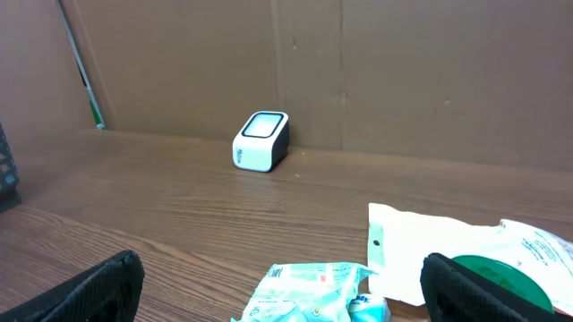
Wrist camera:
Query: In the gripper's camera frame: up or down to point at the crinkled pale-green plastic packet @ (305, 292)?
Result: down
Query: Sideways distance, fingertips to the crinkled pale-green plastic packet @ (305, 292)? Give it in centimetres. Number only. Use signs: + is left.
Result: -1.9
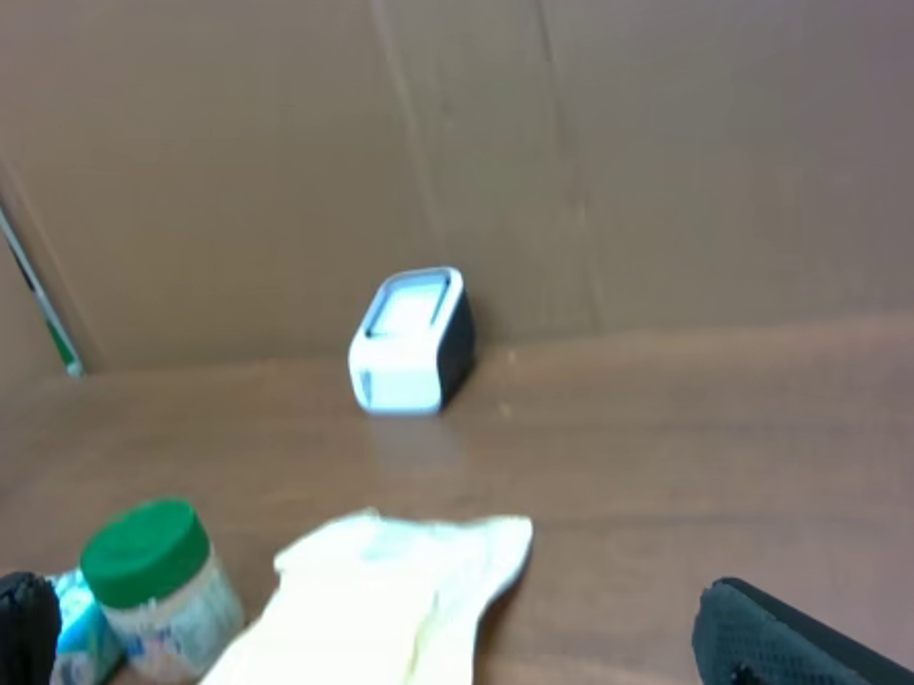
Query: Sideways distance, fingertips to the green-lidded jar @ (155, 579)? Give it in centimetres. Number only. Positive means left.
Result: 11.7
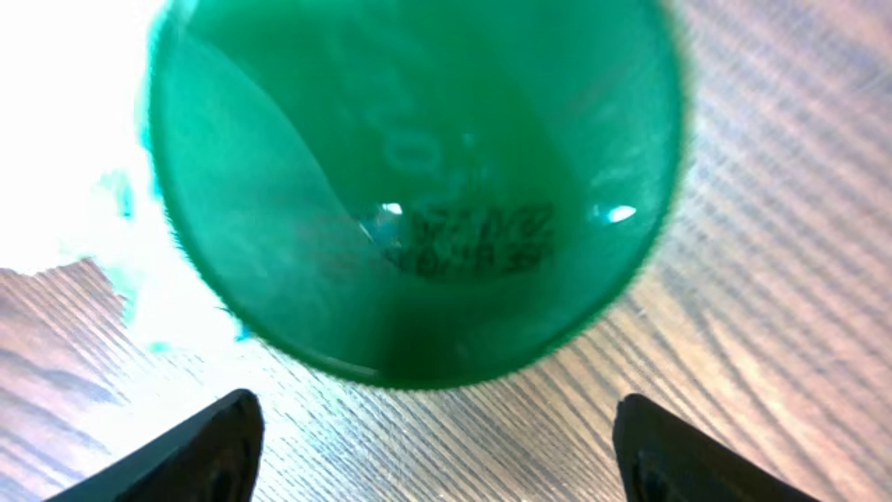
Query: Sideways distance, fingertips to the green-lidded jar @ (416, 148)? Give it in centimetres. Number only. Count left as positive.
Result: 0.7
